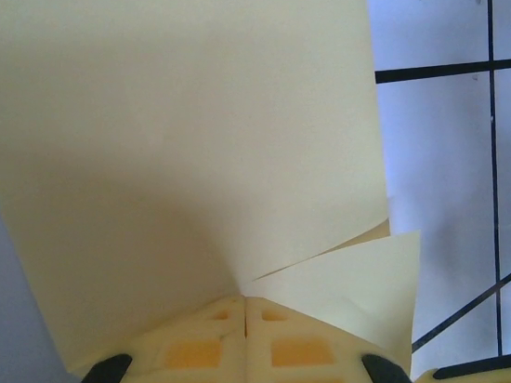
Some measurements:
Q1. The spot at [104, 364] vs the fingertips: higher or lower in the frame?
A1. Lower

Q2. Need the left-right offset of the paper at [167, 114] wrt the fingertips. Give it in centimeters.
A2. Left: 1.7 cm

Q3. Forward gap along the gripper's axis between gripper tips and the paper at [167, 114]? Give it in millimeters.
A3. Roughly 11 mm

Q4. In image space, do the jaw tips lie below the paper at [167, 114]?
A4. Yes

